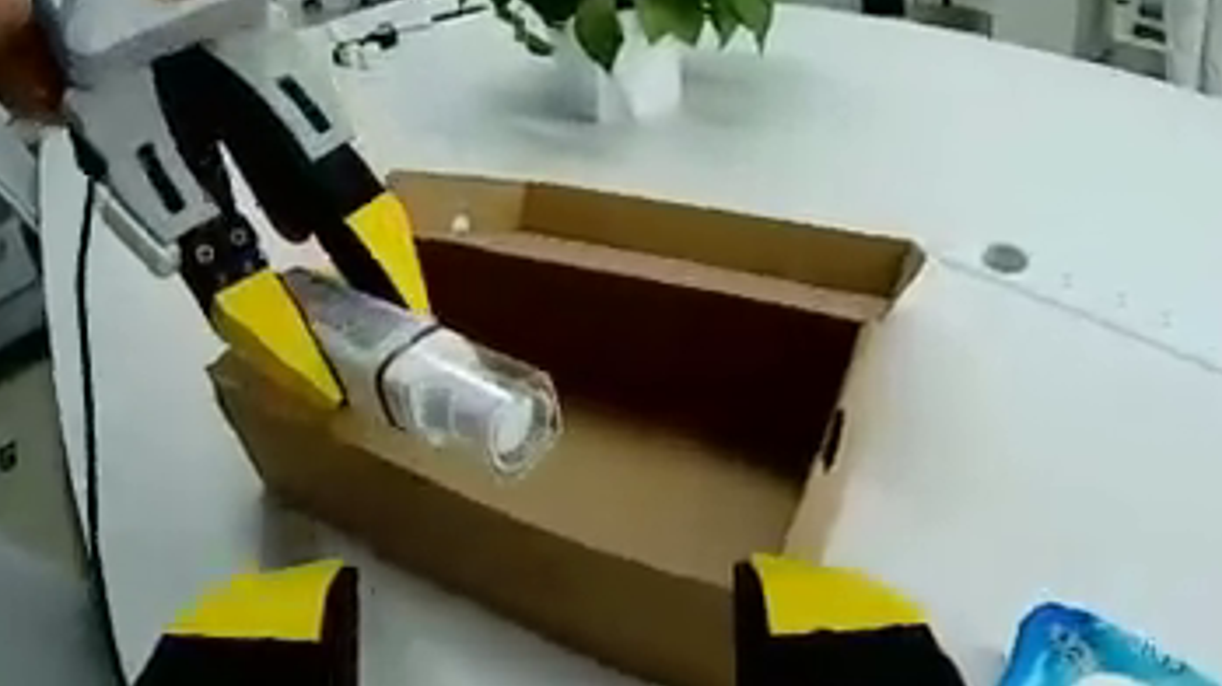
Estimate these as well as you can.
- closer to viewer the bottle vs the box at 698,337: bottle
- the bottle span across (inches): 1.3
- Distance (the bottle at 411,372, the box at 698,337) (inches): 8.2
